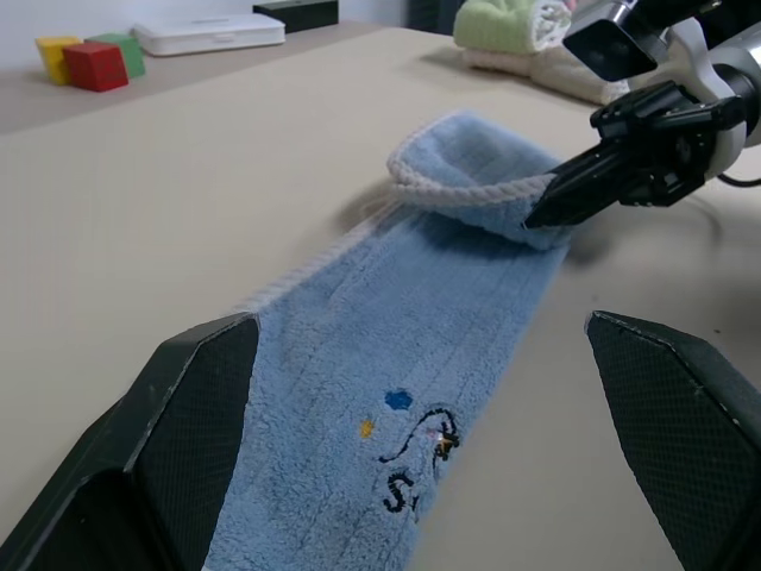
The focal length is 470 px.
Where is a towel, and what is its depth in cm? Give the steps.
Pixel: (389, 339)
Opposite edges: (253, 296), (478, 413)
Size in pixels = sqrt((478 - 253)^2 + (413 - 296)^2) = 254 px
Physical size: about 11.7 cm
Depth = focal length * physical size / size in pixels = 470 * 11.7 / 254 = 21.6 cm
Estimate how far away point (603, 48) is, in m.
0.258
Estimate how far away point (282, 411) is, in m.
0.170
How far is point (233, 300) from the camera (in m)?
0.232
